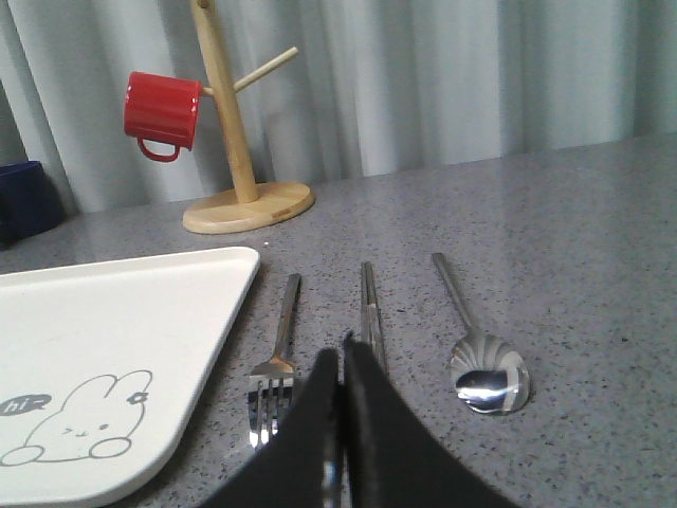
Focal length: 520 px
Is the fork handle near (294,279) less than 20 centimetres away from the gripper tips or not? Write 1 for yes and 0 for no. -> 0
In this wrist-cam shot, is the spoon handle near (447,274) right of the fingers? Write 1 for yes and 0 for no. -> 1
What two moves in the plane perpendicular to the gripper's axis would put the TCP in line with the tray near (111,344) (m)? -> Left by 0.155 metres, down by 0.117 metres
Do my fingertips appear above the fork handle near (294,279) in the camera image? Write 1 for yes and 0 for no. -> 0
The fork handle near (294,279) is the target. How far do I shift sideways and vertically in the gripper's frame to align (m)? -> Left by 0.037 metres, down by 0.099 metres
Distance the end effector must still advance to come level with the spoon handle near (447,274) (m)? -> 0.244 metres
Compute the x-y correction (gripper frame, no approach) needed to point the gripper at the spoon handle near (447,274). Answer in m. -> Right by 0.076 metres, down by 0.082 metres
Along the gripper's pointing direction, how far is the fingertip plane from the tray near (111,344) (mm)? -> 207 millimetres
